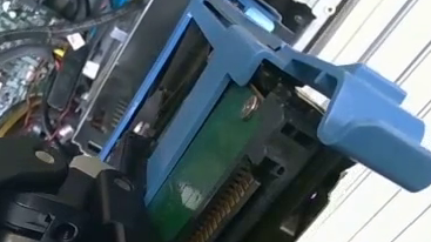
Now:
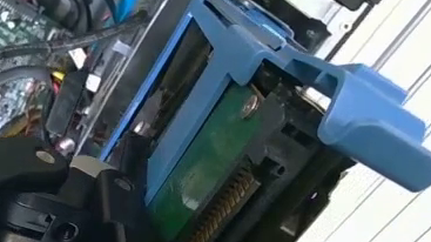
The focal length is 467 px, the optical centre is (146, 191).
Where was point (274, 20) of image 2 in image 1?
[263, 5]
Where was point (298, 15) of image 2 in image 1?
[286, 0]
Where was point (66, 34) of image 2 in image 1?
[65, 22]
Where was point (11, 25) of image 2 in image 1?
[12, 15]
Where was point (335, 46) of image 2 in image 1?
[319, 29]
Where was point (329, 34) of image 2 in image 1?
[314, 17]
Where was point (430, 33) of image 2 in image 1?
[418, 23]
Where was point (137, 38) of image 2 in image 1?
[134, 23]
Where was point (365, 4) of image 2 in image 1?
out of view
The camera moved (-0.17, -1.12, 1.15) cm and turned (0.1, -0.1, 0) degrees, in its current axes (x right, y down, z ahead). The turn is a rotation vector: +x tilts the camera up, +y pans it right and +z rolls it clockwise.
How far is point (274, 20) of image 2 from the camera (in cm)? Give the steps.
In image 1: (263, 5)
Lens distortion: small
Corrected for the turn = (263, 5) rotated by (-0.1, 0.1, 0) degrees = (264, 6)
Shift in y = 6 − 20 = -14 px
Pixels from centre = 6 − 191 = -185 px
Depth = (focal length × move down − pixels from centre × move ahead) ÷ shift = (467 × (-1.12) − (-185) × 1.15) ÷ (-14) = (-523.04 − (-212.75)) ÷ (-14) = -310.29 ÷ (-14) = 22.2 cm
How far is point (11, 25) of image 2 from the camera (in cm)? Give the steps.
In image 1: (12, 15)
Lens distortion: small
Corrected for the turn = (12, 15) rotated by (-0.1, 0.1, 0) degrees = (13, 16)
Shift in y = 16 − 25 = -9 px, too small to triangulate
Depth ≈ 34.6 cm
